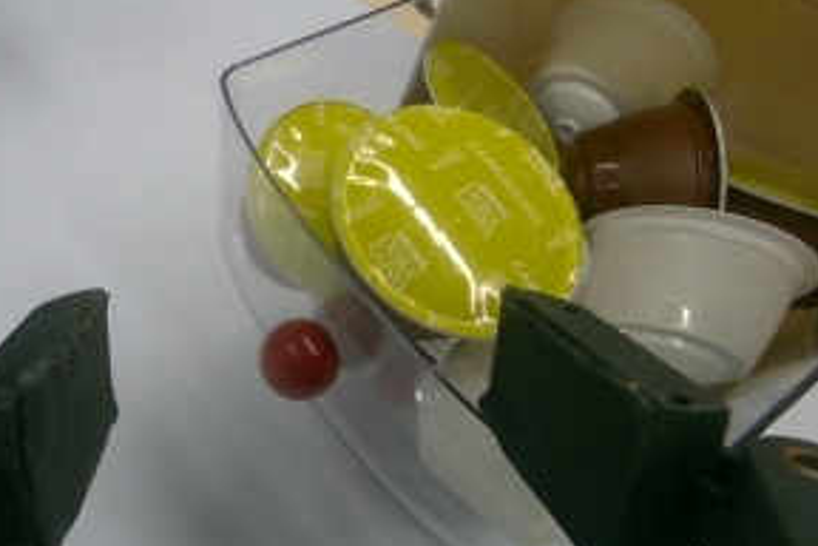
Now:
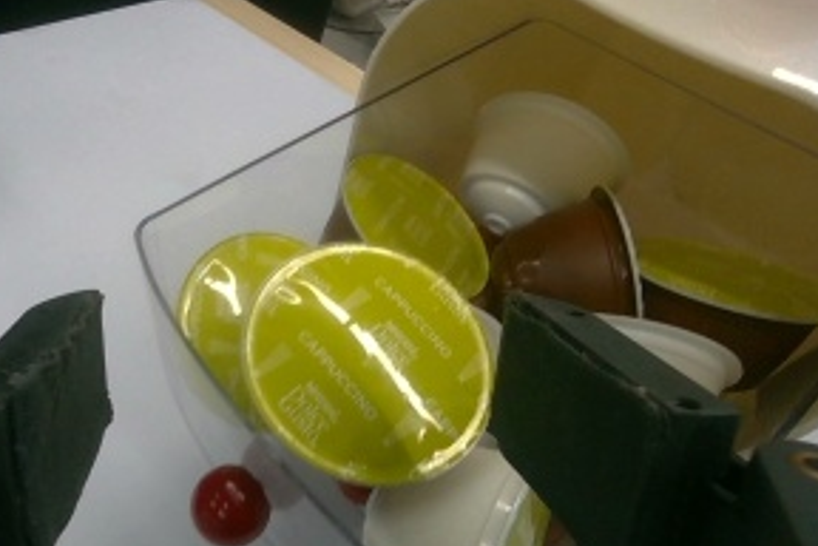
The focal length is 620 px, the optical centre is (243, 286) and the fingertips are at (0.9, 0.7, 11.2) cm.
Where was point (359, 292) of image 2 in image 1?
[453, 152]
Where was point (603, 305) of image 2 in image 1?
[684, 201]
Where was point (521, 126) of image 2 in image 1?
[609, 25]
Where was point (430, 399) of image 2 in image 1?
[518, 262]
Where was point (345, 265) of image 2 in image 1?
[438, 126]
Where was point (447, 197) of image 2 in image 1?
[522, 95]
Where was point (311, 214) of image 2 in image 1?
[383, 96]
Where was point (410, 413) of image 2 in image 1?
[498, 273]
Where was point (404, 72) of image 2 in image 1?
out of view
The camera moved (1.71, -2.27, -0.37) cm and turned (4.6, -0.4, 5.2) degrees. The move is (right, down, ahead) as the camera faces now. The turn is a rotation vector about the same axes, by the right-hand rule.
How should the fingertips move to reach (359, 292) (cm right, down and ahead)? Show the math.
Match in image 1: (453, 152)
Lens distortion: small
Corrected for the turn = (453, 152) rotated by (-4.6, 0.4, -5.2) degrees = (444, 185)
Parallax in y = 185 - 292 = -107 px
Pixels from centre = 185 - 286 = -101 px
Depth = (focal length × move down - pixels from centre × move ahead) / parallax = (620 × (-2.27) - (-101) × (-0.37)) / (-107) = (-1407.4 - 37.37) / (-107) = -1444.77 / (-107) = 13.5 cm
Right of the camera = (x - centre x) × depth / focal length = (359 - 243) × 13.5 / 620 = 2.5 cm
Down from the camera = (y - centre y) × depth / focal length = (292 - 286) × 13.5 / 620 = 0.1 cm
From the fingertips = (right, down, depth) - fingertips = (2.5, 0.1, 13.5) - (0.9, 0.7, 11.2) = (1.6, -0.6, 2.3) cm
Is that point where the fingertips would close? no
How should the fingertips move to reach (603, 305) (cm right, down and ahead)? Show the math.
Match in image 1: (684, 201)
Lens distortion: small
Corrected for the turn = (684, 201) rotated by (-4.6, 0.4, -5.2) degrees = (679, 211)
Parallax in y = 211 - 305 = -94 px
Pixels from centre = 211 - 286 = -75 px
Depth = (focal length × move down - pixels from centre × move ahead) / parallax = (620 × (-2.27) - (-75) × (-0.37)) / (-94) = (-1407.4 - 27.75) / (-94) = -1435.15 / (-94) = 15.3 cm
Right of the camera = (x - centre x) × depth / focal length = (603 - 243) × 15.3 / 620 = 8.9 cm
Down from the camera = (y - centre y) × depth / focal length = (305 - 286) × 15.3 / 620 = 0.5 cm
From the fingertips = (right, down, depth) - fingertips = (8.9, 0.5, 15.3) - (0.9, 0.7, 11.2) = (8.0, -0.2, 4.1) cm
Is that point where the fingertips would close? no
